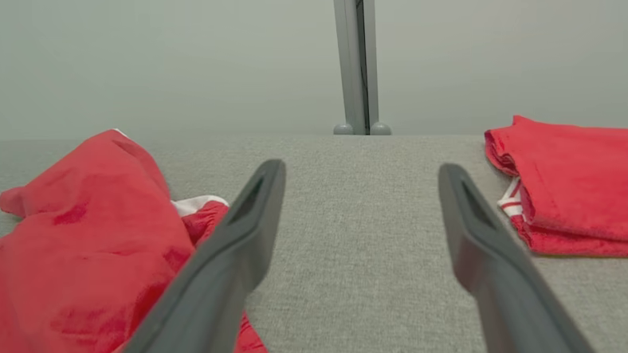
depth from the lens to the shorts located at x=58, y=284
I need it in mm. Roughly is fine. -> 219 millimetres
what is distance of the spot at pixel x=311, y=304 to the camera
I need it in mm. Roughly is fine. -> 234 millimetres
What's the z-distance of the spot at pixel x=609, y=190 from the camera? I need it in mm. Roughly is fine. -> 247 millimetres
